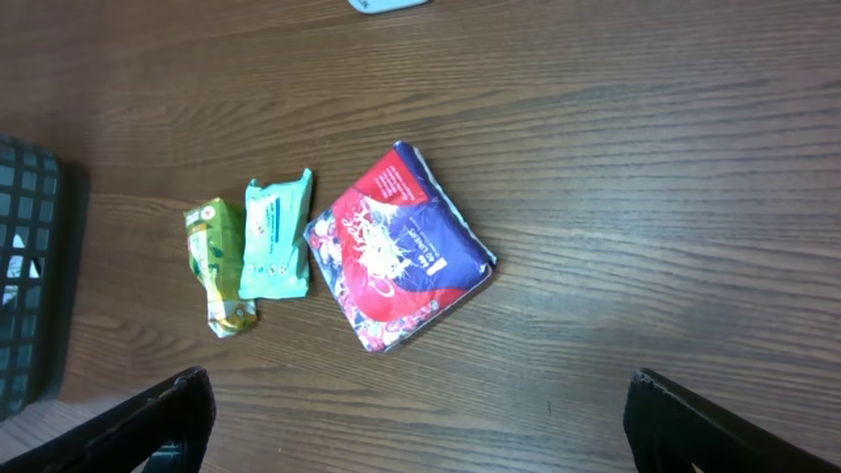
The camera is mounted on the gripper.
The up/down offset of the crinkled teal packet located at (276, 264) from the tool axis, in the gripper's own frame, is 13 cm down.
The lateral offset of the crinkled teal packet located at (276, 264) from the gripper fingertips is 14 cm to the left.
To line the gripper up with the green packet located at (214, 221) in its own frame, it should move 21 cm to the left and 10 cm down.
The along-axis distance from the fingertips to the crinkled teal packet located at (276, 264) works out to 30 cm.
